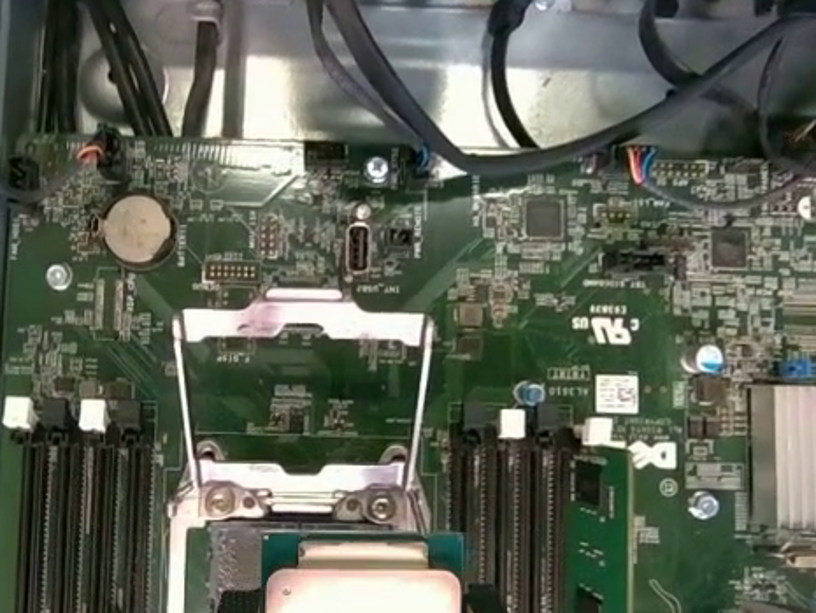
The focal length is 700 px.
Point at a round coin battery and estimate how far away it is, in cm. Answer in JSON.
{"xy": [136, 227], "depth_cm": 20.4}
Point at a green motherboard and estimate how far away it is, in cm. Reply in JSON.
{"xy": [588, 255], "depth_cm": 21.2}
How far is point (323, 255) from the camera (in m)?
0.211
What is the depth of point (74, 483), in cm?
20.1
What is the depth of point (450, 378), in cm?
20.8
